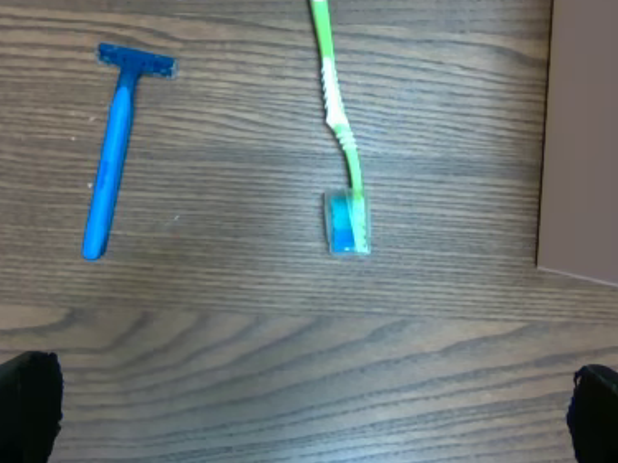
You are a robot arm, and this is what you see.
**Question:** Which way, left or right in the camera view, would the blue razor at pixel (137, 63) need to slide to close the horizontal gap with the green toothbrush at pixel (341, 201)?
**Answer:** right

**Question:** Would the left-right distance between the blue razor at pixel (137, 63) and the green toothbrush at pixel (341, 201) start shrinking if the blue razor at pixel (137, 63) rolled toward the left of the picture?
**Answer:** no

